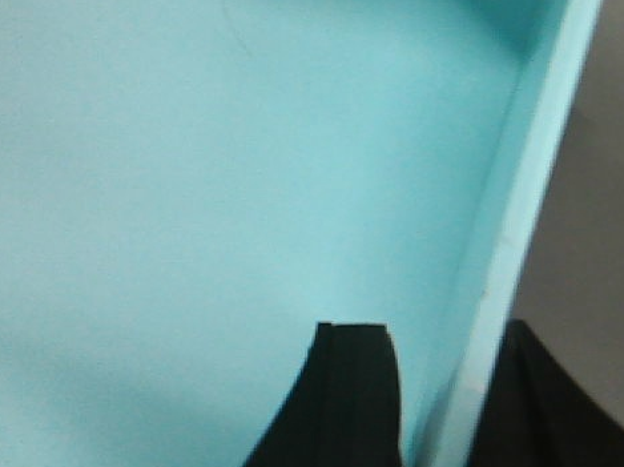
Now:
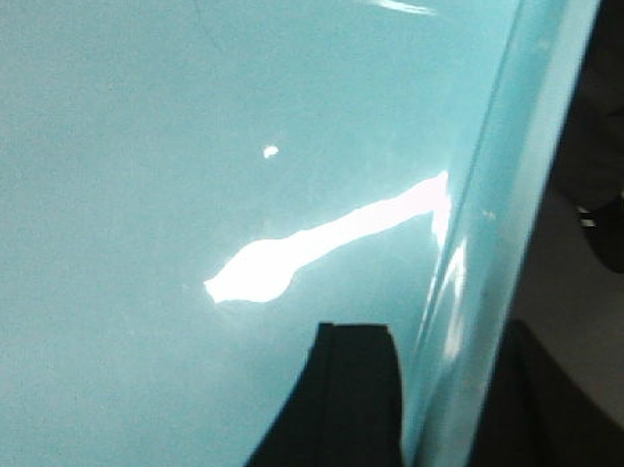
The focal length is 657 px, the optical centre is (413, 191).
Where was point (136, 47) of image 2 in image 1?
[161, 29]
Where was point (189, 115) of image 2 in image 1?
[209, 90]
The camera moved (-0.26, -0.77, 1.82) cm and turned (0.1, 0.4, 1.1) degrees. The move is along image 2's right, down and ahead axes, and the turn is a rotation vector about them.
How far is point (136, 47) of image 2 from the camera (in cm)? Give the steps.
Match in image 1: (161, 29)
Lens distortion: small
Corrected for the turn = (161, 29) rotated by (-0.1, -0.4, -1.1) degrees = (153, 35)
Shift in x = 153 − 136 = 17 px
Pixels from centre = 153 − 413 = -260 px
Depth = (focal length × move right − pixels from centre × move ahead) ÷ shift = (657 × (-0.26) − (-260) × 1.82) ÷ 17 = (-170.82 − (-473.2)) ÷ 17 = 302.38 ÷ 17 = 17.8 cm
